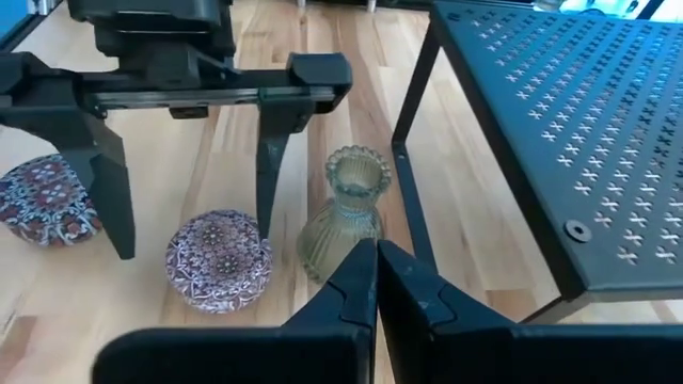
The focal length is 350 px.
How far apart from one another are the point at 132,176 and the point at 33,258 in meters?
0.086

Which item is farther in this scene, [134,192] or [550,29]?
[134,192]

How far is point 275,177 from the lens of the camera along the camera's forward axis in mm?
199

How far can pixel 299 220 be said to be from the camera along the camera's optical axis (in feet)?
0.909

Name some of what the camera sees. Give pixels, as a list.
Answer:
- greenish fluted glass holder (347, 213)

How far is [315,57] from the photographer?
19.6 cm

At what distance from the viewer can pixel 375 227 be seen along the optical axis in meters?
0.232

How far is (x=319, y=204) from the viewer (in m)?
0.289

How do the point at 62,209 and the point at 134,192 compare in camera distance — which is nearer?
the point at 62,209

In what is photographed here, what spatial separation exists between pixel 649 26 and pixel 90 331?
1.460 feet

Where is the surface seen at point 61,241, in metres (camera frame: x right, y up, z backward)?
(-0.189, -0.032, -0.224)

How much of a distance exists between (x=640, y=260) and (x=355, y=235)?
14.3 cm

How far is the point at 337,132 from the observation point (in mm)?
348

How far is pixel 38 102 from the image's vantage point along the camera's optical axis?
0.151 m

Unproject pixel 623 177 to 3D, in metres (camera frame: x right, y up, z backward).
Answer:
(0.120, 0.007, -0.149)

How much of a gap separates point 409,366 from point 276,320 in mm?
172

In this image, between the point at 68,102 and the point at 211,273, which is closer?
the point at 68,102

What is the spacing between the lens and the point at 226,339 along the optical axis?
0.034 m
